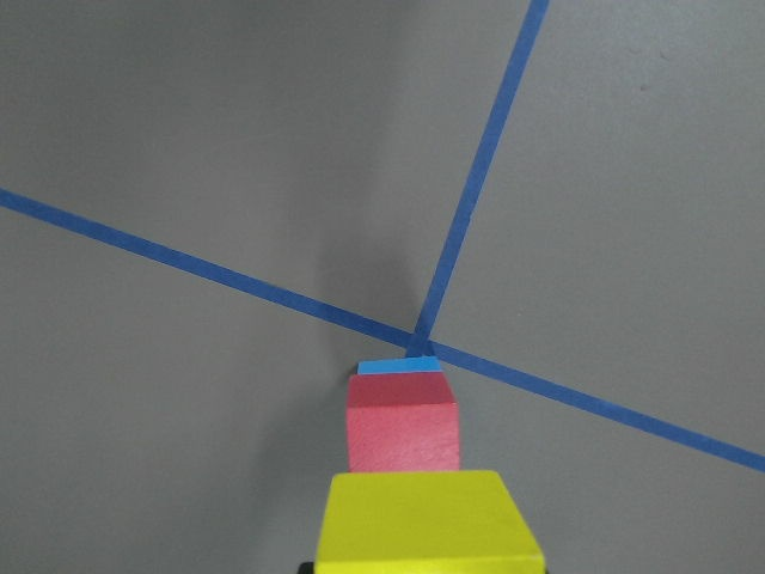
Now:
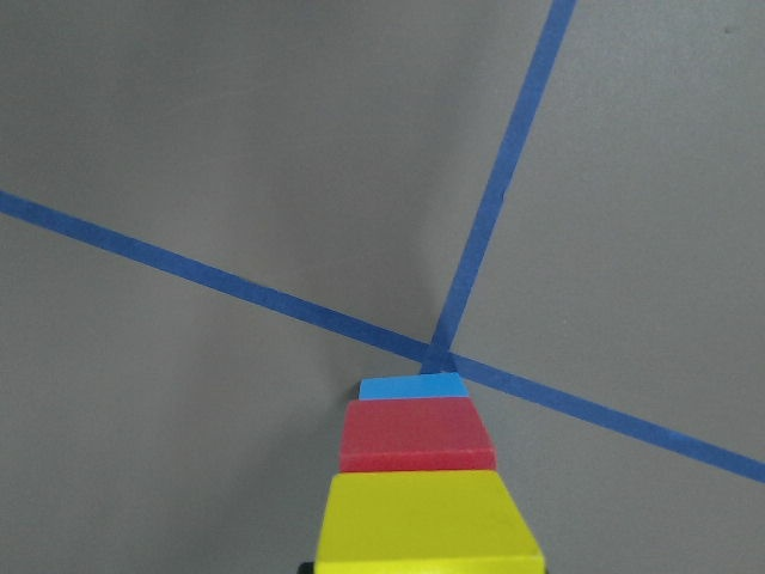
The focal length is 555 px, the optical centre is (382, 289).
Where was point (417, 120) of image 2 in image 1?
[402, 156]
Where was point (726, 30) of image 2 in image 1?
[642, 86]
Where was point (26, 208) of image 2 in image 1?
[90, 226]
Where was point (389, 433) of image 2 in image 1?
[380, 396]
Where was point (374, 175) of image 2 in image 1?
[368, 199]
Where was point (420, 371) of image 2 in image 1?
[405, 355]
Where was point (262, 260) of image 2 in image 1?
[279, 267]
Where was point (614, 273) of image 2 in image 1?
[558, 276]
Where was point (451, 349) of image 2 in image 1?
[430, 337]
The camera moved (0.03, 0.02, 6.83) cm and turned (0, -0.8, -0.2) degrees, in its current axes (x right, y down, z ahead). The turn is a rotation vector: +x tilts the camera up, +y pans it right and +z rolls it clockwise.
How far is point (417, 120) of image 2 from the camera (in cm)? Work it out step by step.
Same point in image 1: (402, 156)
Lens distortion: small
Corrected for the turn = (402, 156) rotated by (0, 0.8, 0.2) degrees = (410, 156)
Parallax in y = 156 - 120 = 36 px
Pixels from centre = 156 - 289 = -133 px
Depth = (focal length · move down - pixels from centre · move ahead) / parallax = (555 · 0.02 - (-133) · 6.83) / 36 = (11.1 - (-908.39)) / 36 = 919.49 / 36 = 25.5 cm
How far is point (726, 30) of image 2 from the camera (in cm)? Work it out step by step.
Same point in image 1: (642, 86)
Lens distortion: small
Corrected for the turn = (642, 86) rotated by (0, 0.8, 0.2) degrees = (652, 86)
Parallax in x = 652 - 726 = -74 px
Pixels from centre = 652 - 382 = 270 px
Depth = (focal length · move right - pixels from centre · move ahead) / parallax = (555 · 0.03 - 270 · 6.83) / (-74) = (16.65 - 1844.1) / (-74) = -1827.45 / (-74) = 24.7 cm
